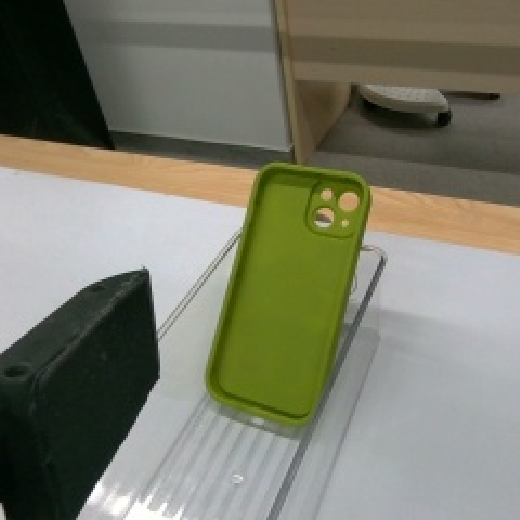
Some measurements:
sensor-to-green case distance = 28.9 cm
the green case length = 15.4 cm
